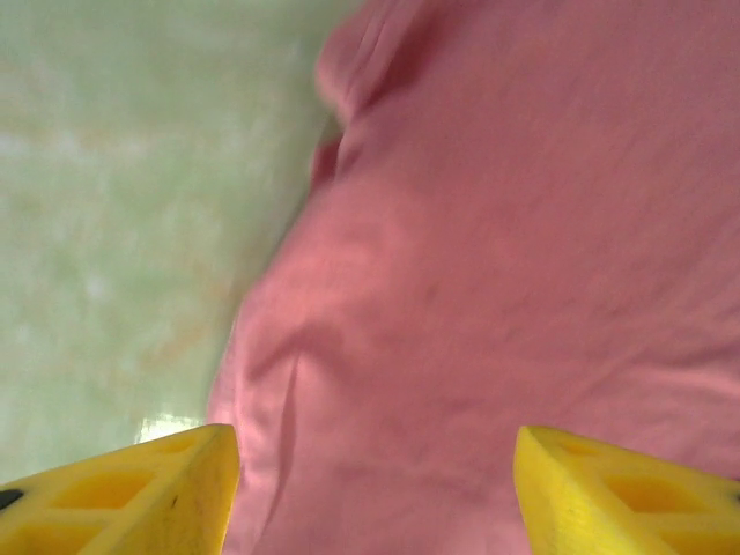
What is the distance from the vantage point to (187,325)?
0.665ft

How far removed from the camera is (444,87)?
20.7 centimetres

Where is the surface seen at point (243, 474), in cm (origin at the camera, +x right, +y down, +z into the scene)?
(-6.0, 9.4, 21.4)

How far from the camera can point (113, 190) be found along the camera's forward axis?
19.0 centimetres

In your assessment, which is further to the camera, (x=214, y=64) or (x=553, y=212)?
(x=553, y=212)

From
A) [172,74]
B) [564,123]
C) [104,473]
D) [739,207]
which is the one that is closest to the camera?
[104,473]

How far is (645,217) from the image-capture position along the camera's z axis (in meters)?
0.233

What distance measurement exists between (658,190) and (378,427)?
0.188 metres

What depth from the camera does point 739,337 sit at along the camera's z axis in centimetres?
25.3

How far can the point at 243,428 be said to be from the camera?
0.213m

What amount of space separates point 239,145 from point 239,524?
17.8 cm

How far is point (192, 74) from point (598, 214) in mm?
201

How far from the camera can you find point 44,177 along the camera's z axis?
0.185 metres

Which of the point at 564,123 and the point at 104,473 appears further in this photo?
the point at 564,123

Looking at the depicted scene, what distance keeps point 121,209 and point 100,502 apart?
150 millimetres

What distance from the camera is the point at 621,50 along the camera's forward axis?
0.718 ft

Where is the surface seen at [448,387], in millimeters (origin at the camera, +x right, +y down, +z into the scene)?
(39, 56, 228)

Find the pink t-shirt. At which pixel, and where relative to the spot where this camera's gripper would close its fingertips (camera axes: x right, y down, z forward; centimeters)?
(520, 266), offset (7.4, -3.5, 13.0)
